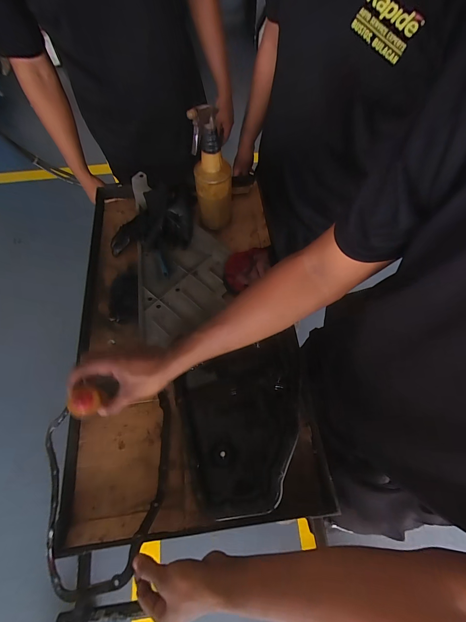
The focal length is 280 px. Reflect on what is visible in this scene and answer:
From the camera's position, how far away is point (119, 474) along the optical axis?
20.76 inches

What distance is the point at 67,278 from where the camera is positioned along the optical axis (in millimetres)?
2079

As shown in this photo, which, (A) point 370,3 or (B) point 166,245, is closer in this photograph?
(A) point 370,3

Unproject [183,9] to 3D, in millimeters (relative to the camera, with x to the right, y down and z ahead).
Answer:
(-130, -786, 742)

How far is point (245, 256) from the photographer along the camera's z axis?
2.386 feet

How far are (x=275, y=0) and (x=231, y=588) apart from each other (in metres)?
1.131

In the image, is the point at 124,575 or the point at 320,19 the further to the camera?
the point at 320,19

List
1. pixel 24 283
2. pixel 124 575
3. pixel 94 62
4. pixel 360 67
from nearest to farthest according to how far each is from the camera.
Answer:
pixel 124 575, pixel 360 67, pixel 94 62, pixel 24 283

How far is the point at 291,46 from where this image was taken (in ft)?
2.880

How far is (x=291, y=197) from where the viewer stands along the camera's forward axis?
2.407ft

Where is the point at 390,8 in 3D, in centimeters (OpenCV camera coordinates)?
(23.5, -45.0, 42.4)

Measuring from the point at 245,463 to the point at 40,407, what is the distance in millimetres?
1865

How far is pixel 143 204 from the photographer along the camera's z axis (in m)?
0.798

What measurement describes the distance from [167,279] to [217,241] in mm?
178

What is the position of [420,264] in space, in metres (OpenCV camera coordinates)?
(0.162, -0.041, 0.246)

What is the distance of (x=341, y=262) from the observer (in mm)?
334

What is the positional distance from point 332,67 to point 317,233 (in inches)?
14.43

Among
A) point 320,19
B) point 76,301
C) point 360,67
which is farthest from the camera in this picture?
point 76,301

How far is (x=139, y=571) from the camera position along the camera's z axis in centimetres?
39.6

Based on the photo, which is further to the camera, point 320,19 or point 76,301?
point 76,301

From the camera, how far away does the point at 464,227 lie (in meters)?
0.200

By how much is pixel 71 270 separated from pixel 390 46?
7.175 ft

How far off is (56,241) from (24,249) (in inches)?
8.28
